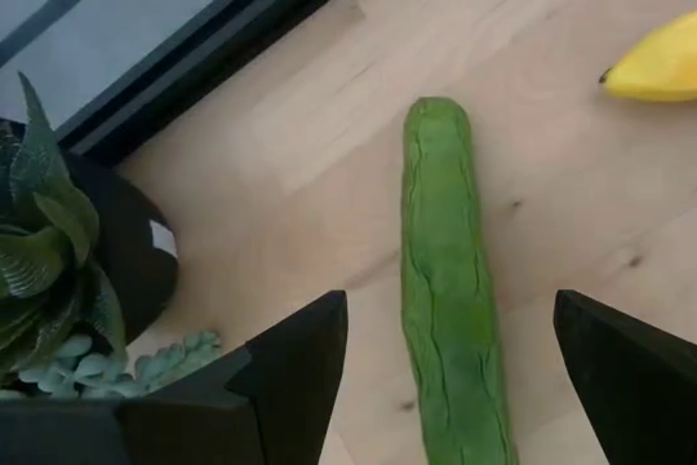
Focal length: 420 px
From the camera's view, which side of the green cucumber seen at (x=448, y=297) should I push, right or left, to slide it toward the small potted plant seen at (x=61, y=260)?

right

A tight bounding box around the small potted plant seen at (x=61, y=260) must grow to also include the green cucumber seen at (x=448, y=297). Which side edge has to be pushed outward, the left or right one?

right

